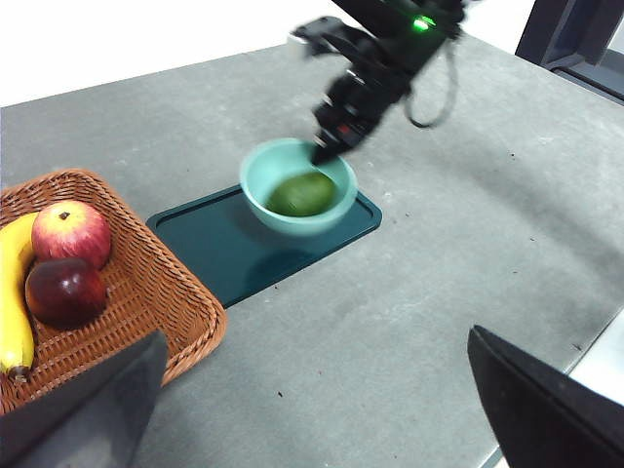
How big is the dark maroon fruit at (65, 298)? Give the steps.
Actual span ≈ 6.4 cm
Opposite edges: (65, 258), (65, 329)
Span in pixels = 329 - 258 = 71 px
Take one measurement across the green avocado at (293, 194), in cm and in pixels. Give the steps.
Actual span ≈ 7.5 cm
Opposite edges: (270, 194), (335, 194)
Span in pixels = 335 - 270 = 65 px
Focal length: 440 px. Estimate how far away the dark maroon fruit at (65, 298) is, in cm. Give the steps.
Depth = focal length × actual span / span in pixels = 440 × 6.4 / 71 = 39.7 cm
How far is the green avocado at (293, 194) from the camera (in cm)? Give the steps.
Depth = focal length × actual span / span in pixels = 440 × 7.5 / 65 = 50.8 cm
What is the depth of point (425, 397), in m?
0.415
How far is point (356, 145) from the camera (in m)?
0.474
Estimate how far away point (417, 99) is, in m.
0.819
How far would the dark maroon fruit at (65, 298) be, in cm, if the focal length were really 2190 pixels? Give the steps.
Depth = focal length × actual span / span in pixels = 2190 × 6.4 / 71 = 197.4 cm
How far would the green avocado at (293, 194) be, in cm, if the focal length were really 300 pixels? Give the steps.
Depth = focal length × actual span / span in pixels = 300 × 7.5 / 65 = 34.6 cm
